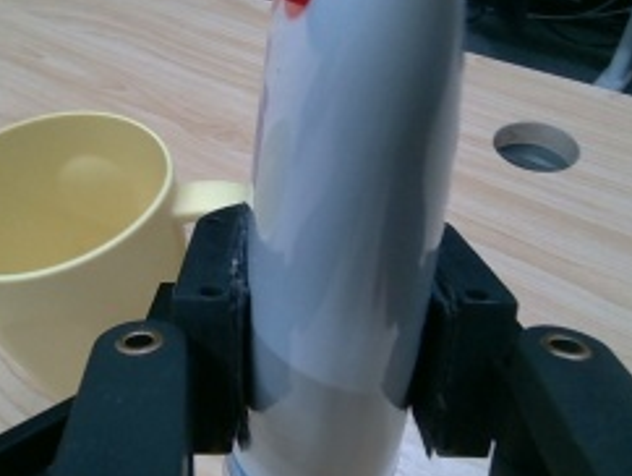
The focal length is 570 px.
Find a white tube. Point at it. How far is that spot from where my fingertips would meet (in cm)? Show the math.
Where the fingertips would meet: at (318, 268), depth ≈ 11.2 cm
White tube: at (364, 45), depth ≈ 5.8 cm
Ahead = object depth - fingertip depth = 5.8 - 11.2 = -5.4 cm
Right of the fingertips ≈ 0.0 cm
Down from the fingertips ≈ -2.6 cm
Total distance = √(ahead² + right² + down²) = √((-5.4)² + 0.0² + (-2.6)²) = 6.0 cm
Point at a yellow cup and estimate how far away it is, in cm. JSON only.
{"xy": [53, 215], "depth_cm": 24.1}
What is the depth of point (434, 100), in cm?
6.1
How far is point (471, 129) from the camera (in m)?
0.362
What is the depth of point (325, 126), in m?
0.063
